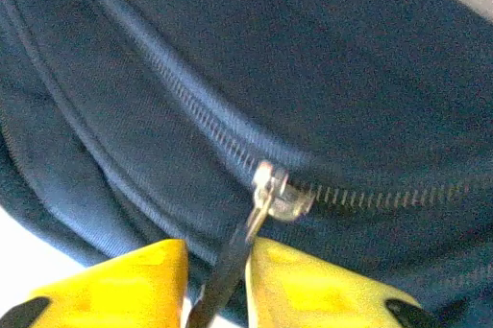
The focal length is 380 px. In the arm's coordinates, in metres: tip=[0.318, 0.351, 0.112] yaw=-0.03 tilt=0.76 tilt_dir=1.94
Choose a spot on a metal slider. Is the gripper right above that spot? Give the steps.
Metal slider: pixel (276, 193)
Spot straight below the gripper: (216, 258)
Gap right in the image ≈ 0.018 m
Gap up in the image ≈ 0.016 m
Image right, in the arm's axes = (cos(yaw), sin(yaw)) = (cos(-0.03), sin(-0.03)) = (1.000, -0.030)
Image up, in the arm's axes = (-sin(yaw), cos(yaw)) = (0.030, 1.000)
Move = gap right × image right + gap up × image up = 0.018 × (1.000, -0.030) + 0.016 × (0.030, 1.000) = (0.018, 0.015) m
Goal = tip + move = (0.318, 0.351) + (0.018, 0.015) = (0.336, 0.366) m
Length of the move = √(0.018² + 0.015²) = 0.023 m
Lined up (within 0.02 m)? 0.023 ≥ 0.02, so no
